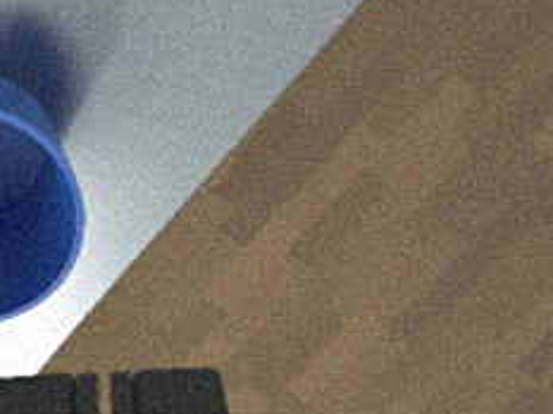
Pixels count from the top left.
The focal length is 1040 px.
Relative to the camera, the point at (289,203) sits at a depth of 142 centimeters.
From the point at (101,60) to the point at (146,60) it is 2 centimeters.
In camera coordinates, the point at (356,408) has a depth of 157 centimeters.
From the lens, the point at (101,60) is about 42 centimeters away.
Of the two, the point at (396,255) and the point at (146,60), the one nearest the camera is the point at (146,60).
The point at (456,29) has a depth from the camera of 136 centimeters.
